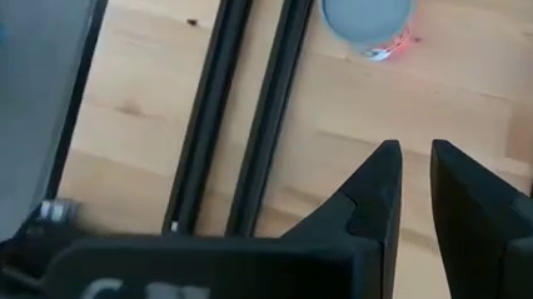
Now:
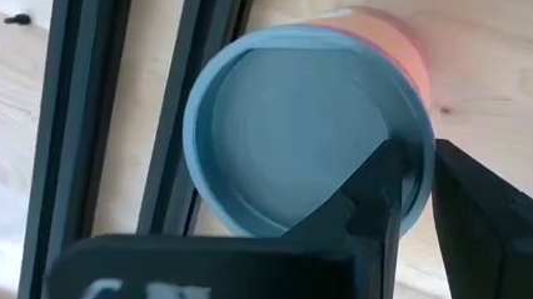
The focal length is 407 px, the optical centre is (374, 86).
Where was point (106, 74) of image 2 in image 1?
[239, 40]
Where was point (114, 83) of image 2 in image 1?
[240, 48]
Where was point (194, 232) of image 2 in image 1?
[279, 138]
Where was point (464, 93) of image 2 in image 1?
[426, 27]
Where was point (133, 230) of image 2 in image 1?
[238, 147]
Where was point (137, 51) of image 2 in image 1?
[253, 30]
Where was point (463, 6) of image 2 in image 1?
out of view
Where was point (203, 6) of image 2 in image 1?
out of view
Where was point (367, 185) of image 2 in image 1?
on the gripper
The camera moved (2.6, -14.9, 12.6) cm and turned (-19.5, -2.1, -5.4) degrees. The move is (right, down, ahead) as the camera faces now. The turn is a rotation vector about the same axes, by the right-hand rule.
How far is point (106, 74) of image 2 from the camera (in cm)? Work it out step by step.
Same point in image 1: (239, 40)
Lens distortion: small
With the camera's turn undone = (239, 40) rotated by (19.5, 2.1, 5.4) degrees = (254, -124)
Parallax in y = -124 - 74 = -198 px
Pixels from centre = -124 - 86 = -210 px
Depth = (focal length * move down - pixels from centre * move ahead) / parallax = (407 * (-14.9) - (-210) * 12.6) / (-198) = (-6064.3 - (-2646)) / (-198) = -3418.3 / (-198) = 17.3 cm
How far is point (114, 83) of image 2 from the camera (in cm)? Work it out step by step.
Same point in image 1: (240, 48)
Lens distortion: small
With the camera's turn undone = (240, 48) rotated by (19.5, 2.1, 5.4) degrees = (255, -114)
Parallax in y = -114 - 83 = -197 px
Pixels from centre = -114 - 86 = -200 px
Depth = (focal length * move down - pixels from centre * move ahead) / parallax = (407 * (-14.9) - (-200) * 12.6) / (-197) = (-6064.3 - (-2520)) / (-197) = -3544.3 / (-197) = 18.0 cm
